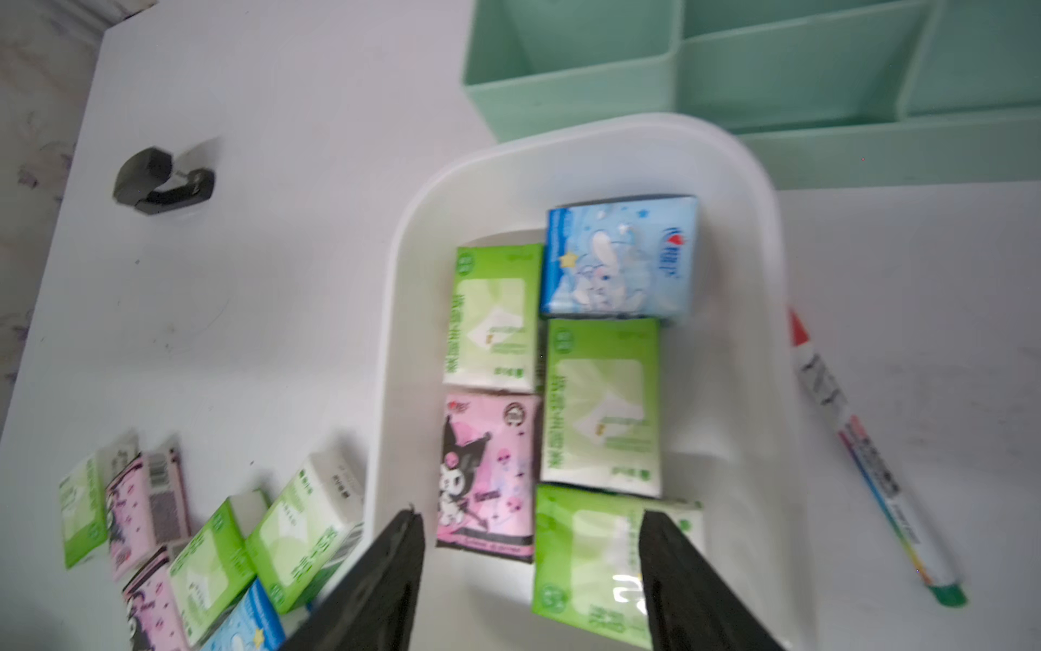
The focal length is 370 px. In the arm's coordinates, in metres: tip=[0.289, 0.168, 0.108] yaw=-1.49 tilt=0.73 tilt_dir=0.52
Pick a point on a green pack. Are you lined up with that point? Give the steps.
Green pack: pixel (602, 451)
Where the gripper would land, going straight down: (579, 477)
Error right in the picture ≈ 0.010 m
Error up in the picture ≈ 0.011 m
Picture right, in the arm's axes = (cos(yaw), sin(yaw)) = (cos(-1.49), sin(-1.49)) = (0.081, -0.997)
Picture up, in the arm's axes = (-sin(yaw), cos(yaw)) = (0.997, 0.081)
Move = error right × picture right + error up × picture up = 0.010 × (0.081, -0.997) + 0.011 × (0.997, 0.081) = (0.012, -0.009) m
Goal = tip + move = (0.289, 0.168) + (0.012, -0.009) = (0.301, 0.159) m
Length of the move = √(0.012² + (-0.009)²) = 0.015 m
Lined up (within 0.02 m)? 0.015 < 0.02, so yes
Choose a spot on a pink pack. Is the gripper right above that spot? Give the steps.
Pink pack: pixel (486, 523)
Where the gripper would land, going straight down: (579, 477)
Error right in the picture ≈ -0.045 m
Error up in the picture ≈ -0.023 m
Picture right, in the arm's axes = (cos(yaw), sin(yaw)) = (cos(-1.49), sin(-1.49)) = (0.081, -0.997)
Picture up, in the arm's axes = (-sin(yaw), cos(yaw)) = (0.997, 0.081)
Move = error right × picture right + error up × picture up = -0.045 × (0.081, -0.997) + (-0.023) × (0.997, 0.081) = (-0.027, 0.043) m
Goal = tip + move = (0.289, 0.168) + (-0.027, 0.043) = (0.262, 0.211) m
Length of the move = √((-0.027)² + 0.043²) = 0.051 m
Lined up (within 0.02 m)? 0.051 ≥ 0.02, so no
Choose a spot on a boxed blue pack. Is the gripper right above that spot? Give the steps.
Boxed blue pack: pixel (619, 247)
Where the gripper would land, going straight down: (579, 477)
Error right in the picture ≈ 0.021 m
Error up in the picture ≈ 0.097 m
Picture right, in the arm's axes = (cos(yaw), sin(yaw)) = (cos(-1.49), sin(-1.49)) = (0.081, -0.997)
Picture up, in the arm's axes = (-sin(yaw), cos(yaw)) = (0.997, 0.081)
Move = error right × picture right + error up × picture up = 0.021 × (0.081, -0.997) + 0.097 × (0.997, 0.081) = (0.098, -0.013) m
Goal = tip + move = (0.289, 0.168) + (0.098, -0.013) = (0.387, 0.155) m
Length of the move = √(0.098² + (-0.013)²) = 0.099 m
Lined up (within 0.02 m)? 0.099 ≥ 0.02, so no
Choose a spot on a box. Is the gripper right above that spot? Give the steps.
Box: pixel (211, 570)
Where the gripper would land, going straight down: (579, 477)
Error right in the picture ≈ -0.237 m
Error up in the picture ≈ -0.072 m
Picture right, in the arm's axes = (cos(yaw), sin(yaw)) = (cos(-1.49), sin(-1.49)) = (0.081, -0.997)
Picture up, in the arm's axes = (-sin(yaw), cos(yaw)) = (0.997, 0.081)
Move = error right × picture right + error up × picture up = -0.237 × (0.081, -0.997) + (-0.072) × (0.997, 0.081) = (-0.091, 0.230) m
Goal = tip + move = (0.289, 0.168) + (-0.091, 0.230) = (0.198, 0.398) m
Length of the move = √((-0.091)² + 0.230²) = 0.247 m
Lined up (within 0.02 m)? 0.247 ≥ 0.02, so no
